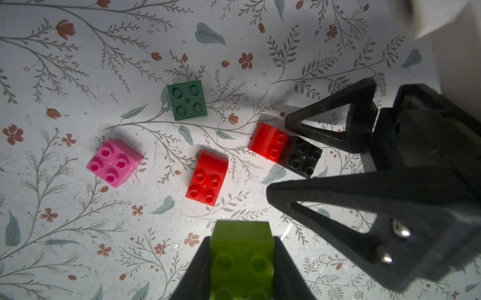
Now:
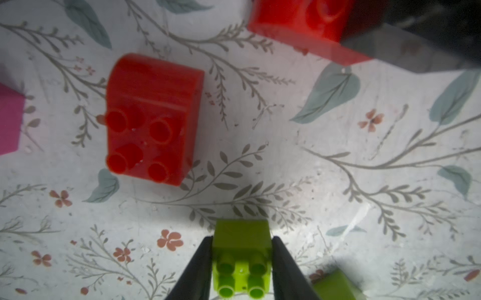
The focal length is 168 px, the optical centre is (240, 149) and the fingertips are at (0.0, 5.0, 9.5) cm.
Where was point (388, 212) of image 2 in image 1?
[300, 229]
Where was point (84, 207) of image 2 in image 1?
[149, 216]
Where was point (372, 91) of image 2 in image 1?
[290, 176]
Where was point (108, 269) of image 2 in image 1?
[147, 259]
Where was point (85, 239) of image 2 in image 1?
[140, 237]
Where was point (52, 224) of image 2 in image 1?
[124, 226]
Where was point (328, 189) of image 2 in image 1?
[274, 215]
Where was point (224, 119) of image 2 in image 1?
[233, 179]
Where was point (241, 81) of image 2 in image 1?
[242, 165]
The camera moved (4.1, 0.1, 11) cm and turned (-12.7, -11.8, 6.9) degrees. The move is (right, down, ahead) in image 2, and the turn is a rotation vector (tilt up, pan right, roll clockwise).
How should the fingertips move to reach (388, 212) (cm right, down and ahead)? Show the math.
Same point in image 1: (300, 229)
Lens distortion: small
With the camera's turn undone = (300, 229) rotated by (12.7, 11.8, -6.9) degrees = (344, 183)
Shift in x = 344 − 388 = -44 px
Pixels from centre = 344 − 240 = 104 px
Depth = (focal length × move right − pixels from centre × move ahead) ÷ shift = (168 × 4.1 − 104 × 11) ÷ (-44) = (688.8 − 1144) ÷ (-44) = -455.2 ÷ (-44) = 10.3 cm
Right of the camera ≈ 9.2 cm
Down from the camera ≈ 3.6 cm
Offset = (right, down, depth) − fingertips = (9.2, 3.6, 10.3) − (0.0, 5.0, 9.5) = (9.2, -1.4, 0.8) cm
Between the fingers? no
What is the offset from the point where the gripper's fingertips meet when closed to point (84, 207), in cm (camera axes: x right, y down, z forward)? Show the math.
Same point in image 1: (149, 216)
Lens distortion: small
With the camera's turn undone = (149, 216) rotated by (12.7, 11.8, -6.9) degrees = (199, 179)
Shift in x = 199 − 84 = 115 px
Pixels from centre = 199 − 240 = -41 px
Depth = (focal length × move right − pixels from centre × move ahead) ÷ shift = (168 × 4.1 − (-41) × 11) ÷ 115 = (688.8 − (-451)) ÷ 115 = 1139.8 ÷ 115 = 9.9 cm
Right of the camera ≈ -9.2 cm
Down from the camera ≈ 3.2 cm
Offset = (right, down, depth) − fingertips = (-9.2, 3.2, 9.9) − (0.0, 5.0, 9.5) = (-9.2, -1.8, 0.4) cm
Between the fingers? no
